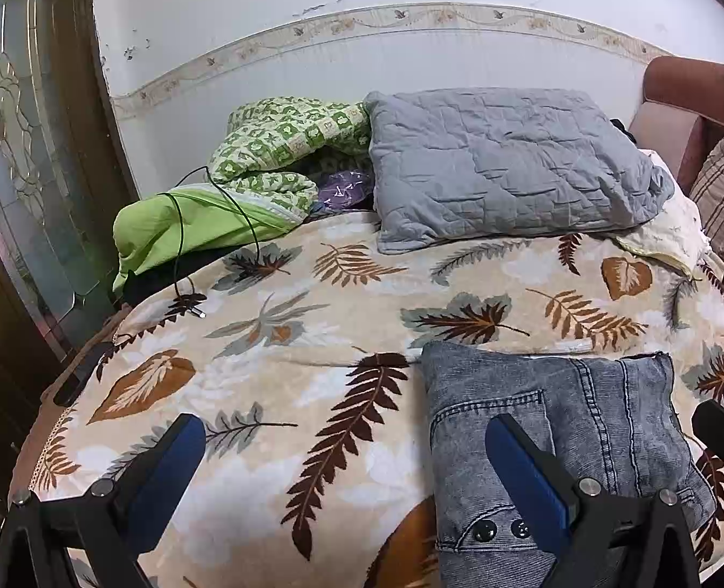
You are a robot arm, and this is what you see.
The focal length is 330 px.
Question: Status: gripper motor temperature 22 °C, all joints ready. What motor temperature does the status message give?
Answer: 22 °C

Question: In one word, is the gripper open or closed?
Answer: Open

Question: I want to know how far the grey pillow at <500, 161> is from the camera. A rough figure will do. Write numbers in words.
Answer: Fifty-three centimetres.

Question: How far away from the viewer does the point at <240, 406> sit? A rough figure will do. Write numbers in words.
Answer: Thirty-one centimetres.

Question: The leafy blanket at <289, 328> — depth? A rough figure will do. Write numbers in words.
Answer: Forty-two centimetres.

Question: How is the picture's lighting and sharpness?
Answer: Evenly lit and fairly sharp

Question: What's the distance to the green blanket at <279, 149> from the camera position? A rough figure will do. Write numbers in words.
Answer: Sixty-two centimetres.

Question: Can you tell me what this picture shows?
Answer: A bed with a leaf-patterned blanket holds folded denim, a grey pillow, green fabric and a black cable, with gripper fingers in the foreground.

